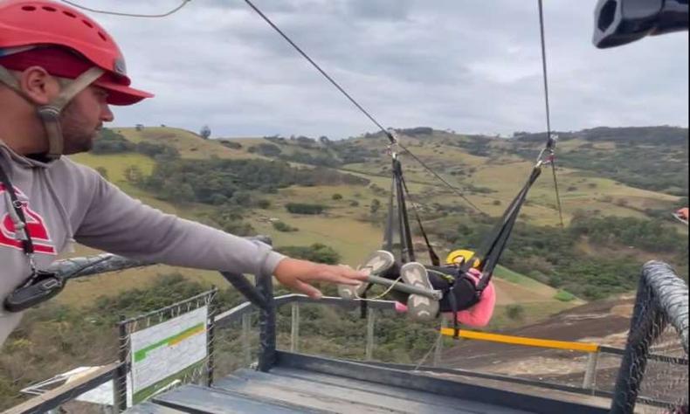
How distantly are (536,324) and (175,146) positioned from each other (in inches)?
1033

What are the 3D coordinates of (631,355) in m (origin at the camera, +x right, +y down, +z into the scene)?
(0.95, 0.49, 2.18)

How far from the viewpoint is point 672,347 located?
1.78 m

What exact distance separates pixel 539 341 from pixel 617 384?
382cm

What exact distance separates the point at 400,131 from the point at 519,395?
2288mm

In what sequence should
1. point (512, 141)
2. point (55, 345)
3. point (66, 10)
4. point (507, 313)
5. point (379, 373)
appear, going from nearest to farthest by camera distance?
point (66, 10) → point (379, 373) → point (55, 345) → point (507, 313) → point (512, 141)

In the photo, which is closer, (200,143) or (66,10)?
(66,10)

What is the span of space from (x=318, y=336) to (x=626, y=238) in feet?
74.5

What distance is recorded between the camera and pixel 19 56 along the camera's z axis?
1412 mm

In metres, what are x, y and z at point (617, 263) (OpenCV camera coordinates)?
(13.87, 2.86, 33.34)

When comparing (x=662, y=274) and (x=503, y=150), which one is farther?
(x=503, y=150)

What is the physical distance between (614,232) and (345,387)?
113ft

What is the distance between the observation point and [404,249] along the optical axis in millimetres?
3920

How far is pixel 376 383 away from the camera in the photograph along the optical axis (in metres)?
3.38

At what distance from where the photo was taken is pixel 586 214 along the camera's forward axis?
122 feet

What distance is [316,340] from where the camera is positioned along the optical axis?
44.0ft

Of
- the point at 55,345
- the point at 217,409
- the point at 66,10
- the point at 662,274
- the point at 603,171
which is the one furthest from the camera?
the point at 603,171

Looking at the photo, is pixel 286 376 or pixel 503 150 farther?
pixel 503 150

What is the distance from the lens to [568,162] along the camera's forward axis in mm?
31219

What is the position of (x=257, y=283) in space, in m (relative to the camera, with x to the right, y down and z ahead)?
(-0.45, 0.39, 3.37)

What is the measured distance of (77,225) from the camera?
1691 millimetres

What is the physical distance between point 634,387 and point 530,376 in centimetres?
1082

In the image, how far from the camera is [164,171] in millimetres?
30234
